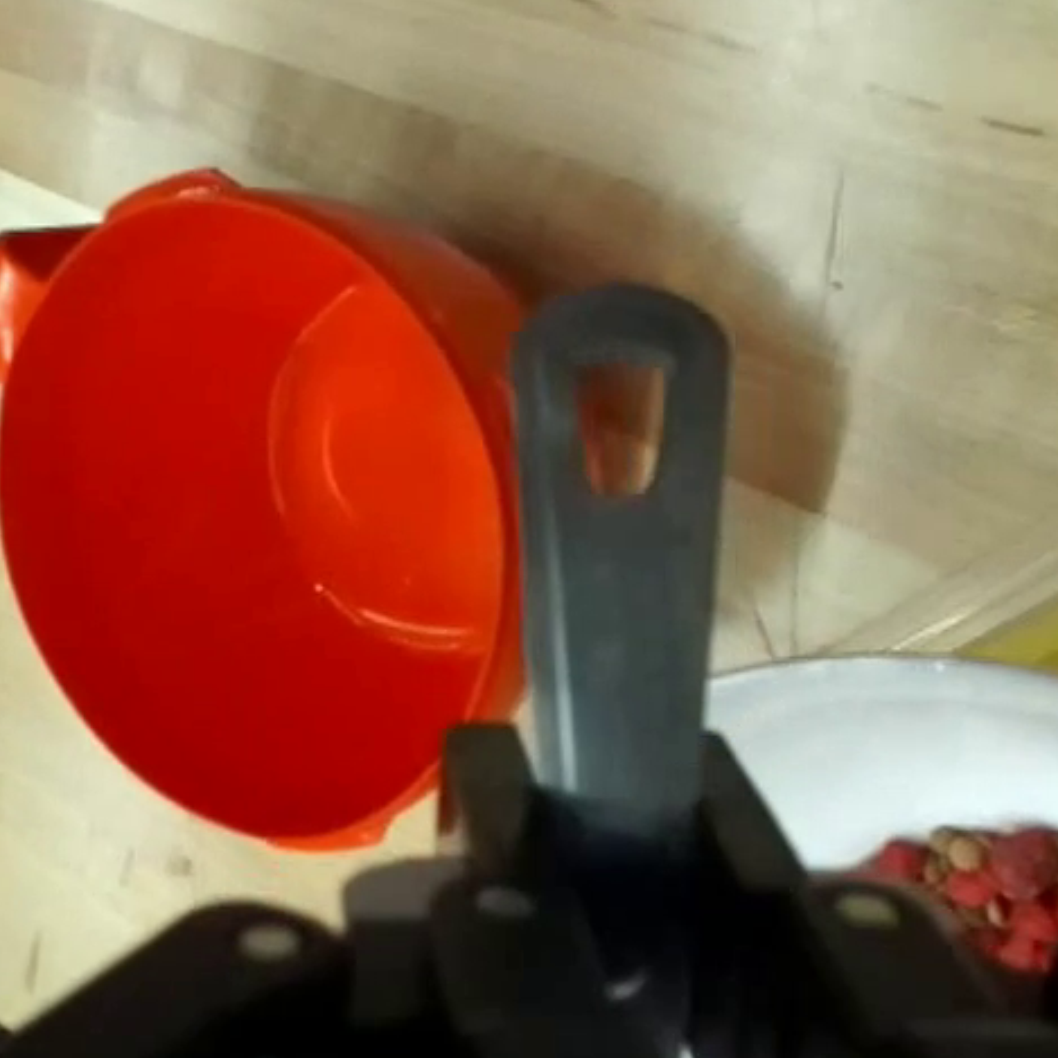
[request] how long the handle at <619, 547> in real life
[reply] 49 millimeters
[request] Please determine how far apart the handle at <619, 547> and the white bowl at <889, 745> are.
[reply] 103 millimeters
